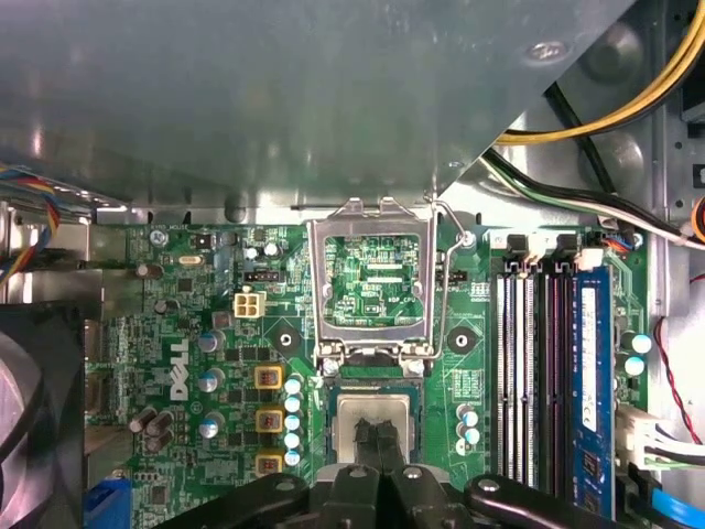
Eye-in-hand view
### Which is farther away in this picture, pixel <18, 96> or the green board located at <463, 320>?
The green board located at <463, 320> lies farther out.

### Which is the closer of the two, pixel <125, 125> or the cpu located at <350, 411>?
Pixel <125, 125>.

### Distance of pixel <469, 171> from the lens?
It's roughly 19.8cm from the lens.

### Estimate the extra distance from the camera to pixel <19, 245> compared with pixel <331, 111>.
Pixel <19, 245> is farther by 7.0cm.

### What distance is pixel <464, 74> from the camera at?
6.7cm or so.

